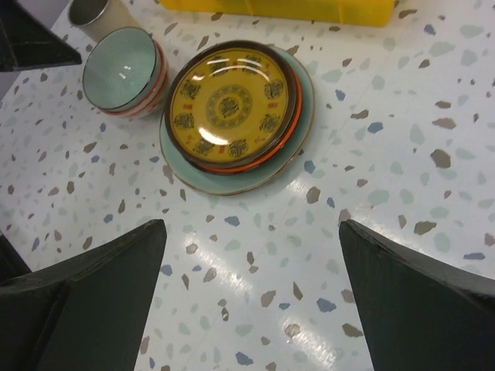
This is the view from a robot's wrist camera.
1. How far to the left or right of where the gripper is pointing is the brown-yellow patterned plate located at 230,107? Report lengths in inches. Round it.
1in left.
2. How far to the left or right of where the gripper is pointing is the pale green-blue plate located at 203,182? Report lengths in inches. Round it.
2in left.
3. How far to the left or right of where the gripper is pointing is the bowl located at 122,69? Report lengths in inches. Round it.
7in left.
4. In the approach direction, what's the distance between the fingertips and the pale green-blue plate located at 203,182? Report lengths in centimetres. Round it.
15cm.
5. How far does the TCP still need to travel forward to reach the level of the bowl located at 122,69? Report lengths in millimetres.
299mm.
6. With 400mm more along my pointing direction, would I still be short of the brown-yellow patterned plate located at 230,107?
No.
